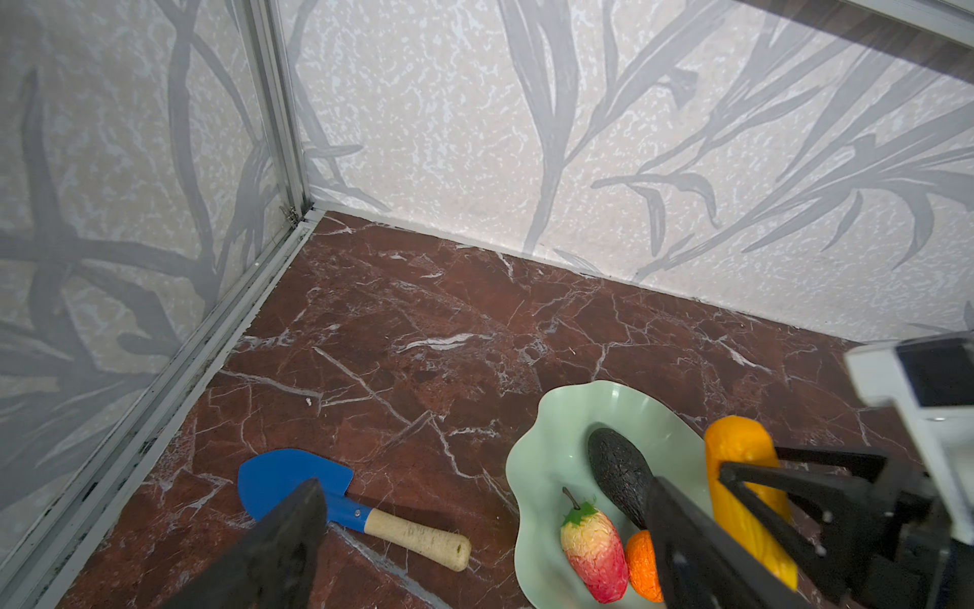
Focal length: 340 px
Query: If you faced the camera, which of your ears, right or left, would be nearer to the small orange located at <640, 554>?
Result: Left
Query: To place a caption next to the small orange located at <640, 554> inside the gap between the small orange located at <640, 554> and the gripper, should it sit to the left or right of the small orange located at <640, 554>?
Result: Left
Query: Would a sideways shift to the camera's right take the gripper toward or away from the avocado?
Result: Toward
Query: If you push the avocado sideways from its right side, as seen from the camera, does it move toward the gripper or away from the gripper?
Result: Toward the gripper
